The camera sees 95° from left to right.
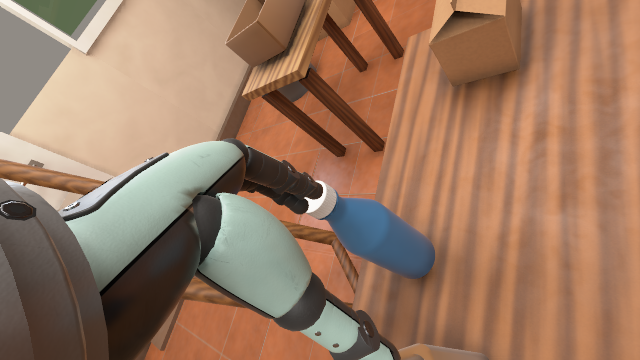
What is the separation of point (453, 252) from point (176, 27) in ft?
9.03

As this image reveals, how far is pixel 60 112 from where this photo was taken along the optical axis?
1835mm

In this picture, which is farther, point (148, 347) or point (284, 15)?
point (148, 347)

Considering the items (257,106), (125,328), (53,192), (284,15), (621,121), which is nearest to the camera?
(125,328)

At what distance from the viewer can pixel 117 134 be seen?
2048 millimetres

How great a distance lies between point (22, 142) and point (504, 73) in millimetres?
2353

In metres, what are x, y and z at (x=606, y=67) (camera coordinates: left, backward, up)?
(-0.354, -0.363, 0.139)

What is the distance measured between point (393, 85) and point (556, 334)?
1457 mm

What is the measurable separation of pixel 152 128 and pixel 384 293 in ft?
7.58

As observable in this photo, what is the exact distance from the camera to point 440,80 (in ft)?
1.73

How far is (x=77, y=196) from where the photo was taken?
5.990 feet

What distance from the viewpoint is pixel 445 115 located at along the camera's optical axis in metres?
0.49

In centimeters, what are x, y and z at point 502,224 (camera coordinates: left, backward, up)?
(-22.6, -36.3, -5.5)

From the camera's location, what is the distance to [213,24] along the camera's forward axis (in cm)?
262.2

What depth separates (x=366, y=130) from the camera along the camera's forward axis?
4.364 feet

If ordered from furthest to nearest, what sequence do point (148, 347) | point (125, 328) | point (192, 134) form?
point (192, 134)
point (148, 347)
point (125, 328)

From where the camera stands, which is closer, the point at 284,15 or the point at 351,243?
the point at 351,243

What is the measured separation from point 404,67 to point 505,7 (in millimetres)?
236

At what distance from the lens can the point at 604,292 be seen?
0.28m

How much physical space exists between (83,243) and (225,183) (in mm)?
43

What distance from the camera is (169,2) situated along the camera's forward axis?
7.724 feet

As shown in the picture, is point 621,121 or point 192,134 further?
point 192,134

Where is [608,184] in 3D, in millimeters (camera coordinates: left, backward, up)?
(-308, -313, -5)
